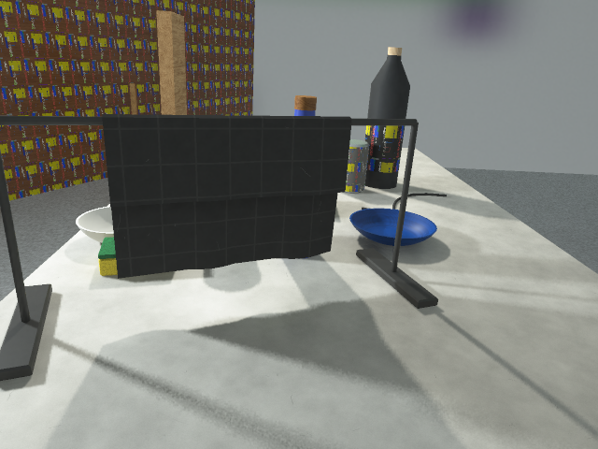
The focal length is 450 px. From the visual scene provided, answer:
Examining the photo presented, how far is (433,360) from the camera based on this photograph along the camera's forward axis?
0.459 meters

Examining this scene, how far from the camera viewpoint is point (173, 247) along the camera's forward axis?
1.647ft

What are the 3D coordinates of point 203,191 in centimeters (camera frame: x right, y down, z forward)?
(-10.1, -3.5, 47.2)

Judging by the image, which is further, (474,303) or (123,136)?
(474,303)

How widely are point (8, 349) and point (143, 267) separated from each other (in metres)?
0.144

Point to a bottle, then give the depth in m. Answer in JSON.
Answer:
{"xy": [387, 137], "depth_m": 1.018}

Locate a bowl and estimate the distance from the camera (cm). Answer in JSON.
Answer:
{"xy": [388, 225], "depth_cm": 80.9}

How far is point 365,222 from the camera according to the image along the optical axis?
31.56 inches

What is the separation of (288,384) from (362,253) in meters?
0.299

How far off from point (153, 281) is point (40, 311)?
5.32 inches

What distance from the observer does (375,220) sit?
814 mm

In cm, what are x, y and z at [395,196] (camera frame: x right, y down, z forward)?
(21.6, -6.2, 100.5)

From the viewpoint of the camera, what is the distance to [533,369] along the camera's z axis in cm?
45.5

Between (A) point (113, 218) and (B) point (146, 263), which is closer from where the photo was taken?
(A) point (113, 218)

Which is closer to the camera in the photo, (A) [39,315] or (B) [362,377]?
(B) [362,377]

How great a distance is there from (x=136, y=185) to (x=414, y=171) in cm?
94.0

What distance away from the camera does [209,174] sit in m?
0.470

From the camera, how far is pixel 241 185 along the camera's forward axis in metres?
0.489

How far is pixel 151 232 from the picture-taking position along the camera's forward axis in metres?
0.486
